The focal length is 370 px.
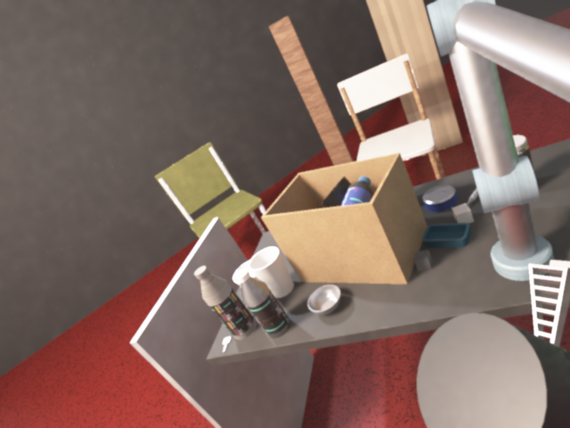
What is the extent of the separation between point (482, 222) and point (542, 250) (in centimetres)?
19.4

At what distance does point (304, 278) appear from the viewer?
38.54 inches

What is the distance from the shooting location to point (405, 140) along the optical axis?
203.4 cm

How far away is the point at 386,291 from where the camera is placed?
81.3 cm

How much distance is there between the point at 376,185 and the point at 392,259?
0.221m

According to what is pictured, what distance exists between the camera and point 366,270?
2.747 ft

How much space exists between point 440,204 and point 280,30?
80.68 inches

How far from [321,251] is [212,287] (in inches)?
10.36

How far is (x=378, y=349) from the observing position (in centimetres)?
156.3

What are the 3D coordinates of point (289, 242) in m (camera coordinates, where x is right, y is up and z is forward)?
(0.011, -0.069, 0.912)

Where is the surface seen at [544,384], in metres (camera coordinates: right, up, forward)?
(0.120, -0.079, 0.163)

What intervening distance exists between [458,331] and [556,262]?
6.81 inches

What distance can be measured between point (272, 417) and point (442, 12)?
130.8 cm

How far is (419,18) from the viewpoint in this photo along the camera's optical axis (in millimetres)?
2298

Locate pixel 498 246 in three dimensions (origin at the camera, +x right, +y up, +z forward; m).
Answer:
(0.426, -0.065, 0.711)

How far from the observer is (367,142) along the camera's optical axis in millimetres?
2282

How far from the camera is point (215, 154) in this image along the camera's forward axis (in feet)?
8.320

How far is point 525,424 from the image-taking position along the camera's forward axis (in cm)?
16.4
